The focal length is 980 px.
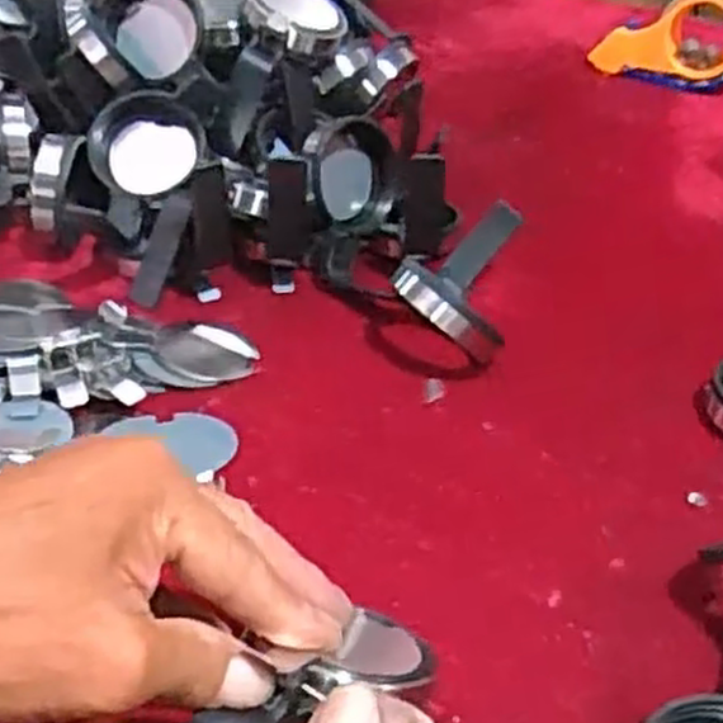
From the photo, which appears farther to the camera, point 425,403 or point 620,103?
point 620,103

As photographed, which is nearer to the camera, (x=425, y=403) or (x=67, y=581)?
(x=67, y=581)

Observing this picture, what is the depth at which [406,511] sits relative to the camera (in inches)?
18.57

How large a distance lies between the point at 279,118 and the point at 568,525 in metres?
0.38

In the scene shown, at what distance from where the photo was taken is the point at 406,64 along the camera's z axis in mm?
742

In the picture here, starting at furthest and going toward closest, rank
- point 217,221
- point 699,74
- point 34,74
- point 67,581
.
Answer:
point 699,74, point 34,74, point 217,221, point 67,581

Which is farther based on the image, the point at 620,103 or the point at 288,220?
the point at 620,103

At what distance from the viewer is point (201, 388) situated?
538 millimetres

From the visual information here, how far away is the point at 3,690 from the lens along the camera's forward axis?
0.833 feet

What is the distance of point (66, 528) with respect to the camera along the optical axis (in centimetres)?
27.0

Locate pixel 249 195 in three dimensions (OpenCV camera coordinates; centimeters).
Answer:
(-7.1, -10.5, 63.7)

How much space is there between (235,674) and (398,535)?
0.537 feet

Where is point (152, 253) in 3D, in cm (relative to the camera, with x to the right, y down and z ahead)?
(-12.9, -6.7, 62.4)

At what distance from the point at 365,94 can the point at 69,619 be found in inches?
22.46

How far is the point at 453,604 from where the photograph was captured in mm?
423

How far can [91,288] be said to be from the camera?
0.63 m

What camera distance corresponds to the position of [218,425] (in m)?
0.51

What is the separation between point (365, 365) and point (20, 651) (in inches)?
13.23

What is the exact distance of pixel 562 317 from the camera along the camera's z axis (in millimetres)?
648

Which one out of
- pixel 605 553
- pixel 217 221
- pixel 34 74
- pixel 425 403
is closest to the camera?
pixel 605 553

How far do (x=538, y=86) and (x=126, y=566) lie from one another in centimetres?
90.4

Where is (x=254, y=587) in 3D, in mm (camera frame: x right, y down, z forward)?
(-34, 72, 312)

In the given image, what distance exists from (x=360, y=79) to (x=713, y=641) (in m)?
0.50
